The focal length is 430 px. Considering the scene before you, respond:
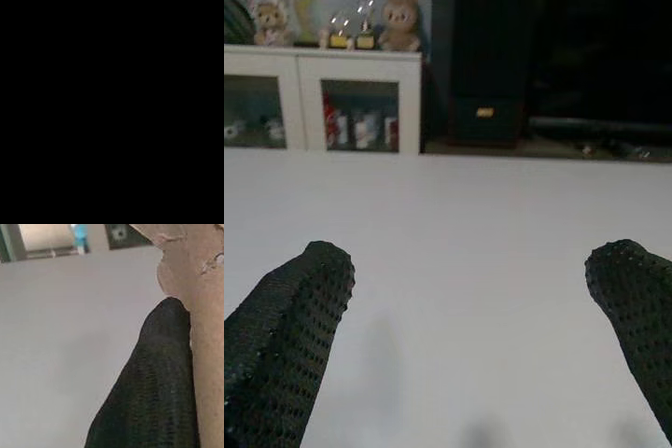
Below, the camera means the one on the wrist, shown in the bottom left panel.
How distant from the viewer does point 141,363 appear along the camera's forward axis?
69 millimetres

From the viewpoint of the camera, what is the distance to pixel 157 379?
6.5cm

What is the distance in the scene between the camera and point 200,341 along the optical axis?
7.4 cm

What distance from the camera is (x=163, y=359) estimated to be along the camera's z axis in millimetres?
68

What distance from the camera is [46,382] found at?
15.21 inches

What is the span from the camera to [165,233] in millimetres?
124

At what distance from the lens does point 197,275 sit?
3.42 inches

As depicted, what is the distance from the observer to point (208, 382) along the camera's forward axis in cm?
6.8
